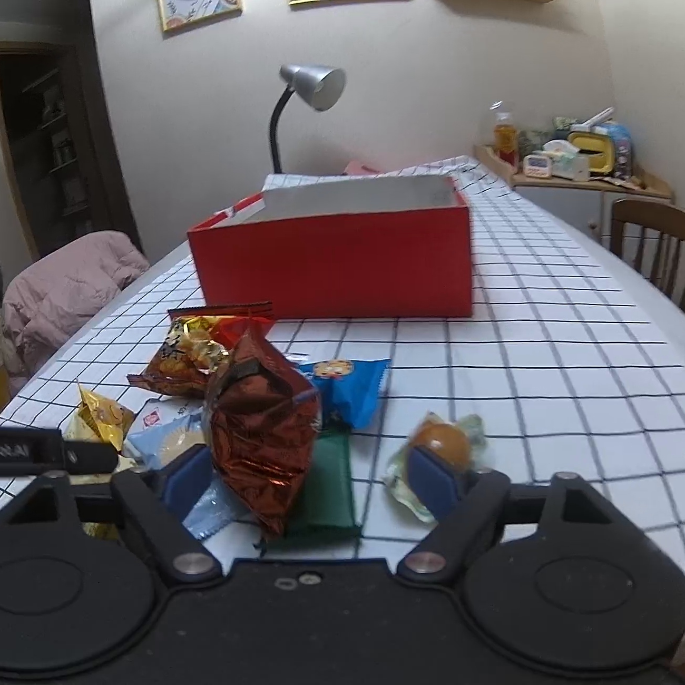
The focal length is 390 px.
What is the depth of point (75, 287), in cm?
99.3
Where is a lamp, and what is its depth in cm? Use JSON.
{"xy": [314, 87], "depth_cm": 82.2}
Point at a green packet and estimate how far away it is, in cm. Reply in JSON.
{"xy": [330, 485], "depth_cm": 20.4}
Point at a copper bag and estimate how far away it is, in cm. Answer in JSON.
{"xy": [262, 432], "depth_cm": 17.7}
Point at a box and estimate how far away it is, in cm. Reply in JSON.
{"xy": [335, 264], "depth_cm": 35.6}
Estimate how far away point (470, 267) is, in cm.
32.4
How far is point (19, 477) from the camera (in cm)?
11.9
